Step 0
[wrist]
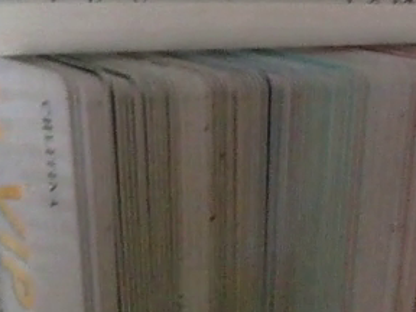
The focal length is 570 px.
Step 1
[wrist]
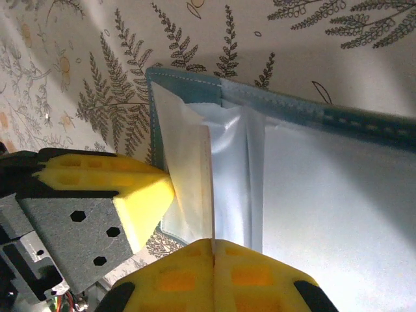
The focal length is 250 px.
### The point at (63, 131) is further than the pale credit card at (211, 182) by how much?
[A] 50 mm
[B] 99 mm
B

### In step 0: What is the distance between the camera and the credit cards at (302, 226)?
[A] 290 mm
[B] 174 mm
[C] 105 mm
C

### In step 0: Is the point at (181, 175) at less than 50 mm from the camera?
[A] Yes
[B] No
B

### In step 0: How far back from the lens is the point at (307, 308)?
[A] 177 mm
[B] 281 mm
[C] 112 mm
C

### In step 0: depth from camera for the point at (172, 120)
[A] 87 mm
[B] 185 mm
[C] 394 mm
A

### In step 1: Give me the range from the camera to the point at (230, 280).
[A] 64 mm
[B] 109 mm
A

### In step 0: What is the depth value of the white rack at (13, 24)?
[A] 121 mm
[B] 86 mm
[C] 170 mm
B

